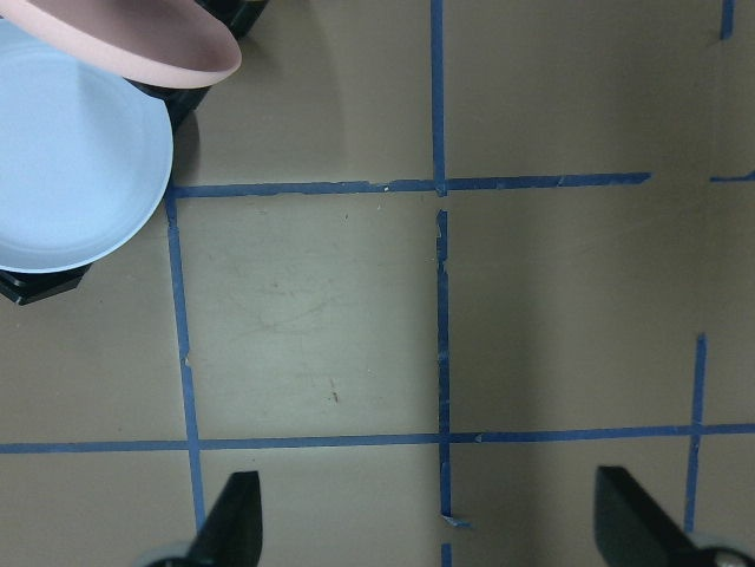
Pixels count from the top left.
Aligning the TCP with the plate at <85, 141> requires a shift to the left.
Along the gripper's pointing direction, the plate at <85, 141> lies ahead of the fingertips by 12 in.
